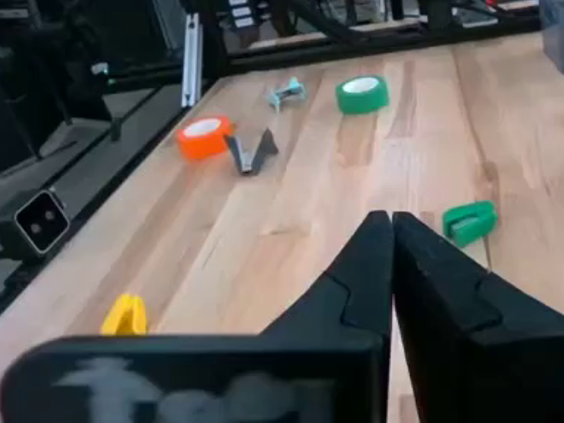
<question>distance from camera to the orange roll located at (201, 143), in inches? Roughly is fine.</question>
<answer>21</answer>
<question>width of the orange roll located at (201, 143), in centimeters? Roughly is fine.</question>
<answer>6</answer>
